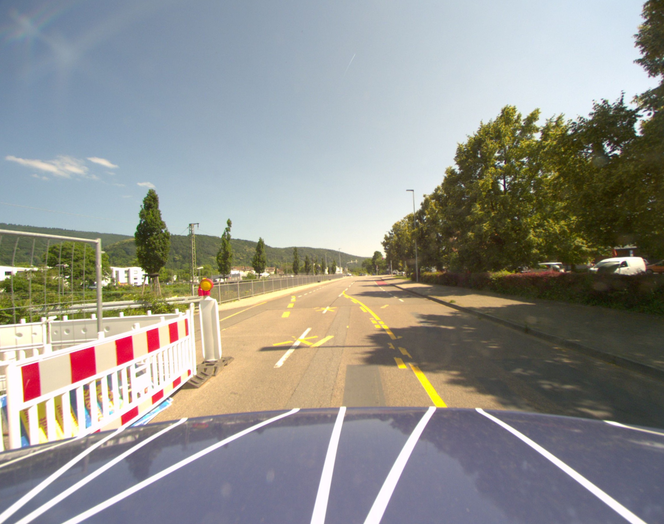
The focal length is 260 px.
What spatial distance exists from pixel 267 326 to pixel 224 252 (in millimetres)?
13962

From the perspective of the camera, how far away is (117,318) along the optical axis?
10.3 meters

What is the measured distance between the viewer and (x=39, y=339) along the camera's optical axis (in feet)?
13.0

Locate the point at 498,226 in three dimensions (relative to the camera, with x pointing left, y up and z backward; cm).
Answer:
(-918, 191, -1427)

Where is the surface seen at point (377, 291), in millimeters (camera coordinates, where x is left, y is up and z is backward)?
(-3872, -2487, -21734)

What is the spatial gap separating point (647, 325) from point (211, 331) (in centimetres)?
948

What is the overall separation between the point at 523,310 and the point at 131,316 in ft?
47.3

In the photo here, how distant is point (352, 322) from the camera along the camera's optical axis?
8.68 m

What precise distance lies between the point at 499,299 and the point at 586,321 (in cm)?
509

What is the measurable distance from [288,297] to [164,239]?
9.02m

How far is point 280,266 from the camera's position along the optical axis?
3476cm

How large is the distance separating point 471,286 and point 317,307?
9.42 m

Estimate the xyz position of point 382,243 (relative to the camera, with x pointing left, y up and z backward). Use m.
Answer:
(-9.12, 3.21, -47.39)

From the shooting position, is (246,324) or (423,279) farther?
(423,279)

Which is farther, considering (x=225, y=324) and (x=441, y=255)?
(x=441, y=255)

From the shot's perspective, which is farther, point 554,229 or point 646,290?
point 554,229

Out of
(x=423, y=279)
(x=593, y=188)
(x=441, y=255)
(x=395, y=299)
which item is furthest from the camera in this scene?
(x=441, y=255)

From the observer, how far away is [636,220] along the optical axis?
21.4 ft

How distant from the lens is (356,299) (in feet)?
52.2

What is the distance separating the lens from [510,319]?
7436mm

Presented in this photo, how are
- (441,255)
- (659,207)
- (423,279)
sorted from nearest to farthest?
(659,207) → (423,279) → (441,255)

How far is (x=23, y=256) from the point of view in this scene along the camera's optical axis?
2.25m

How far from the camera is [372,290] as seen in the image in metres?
23.8
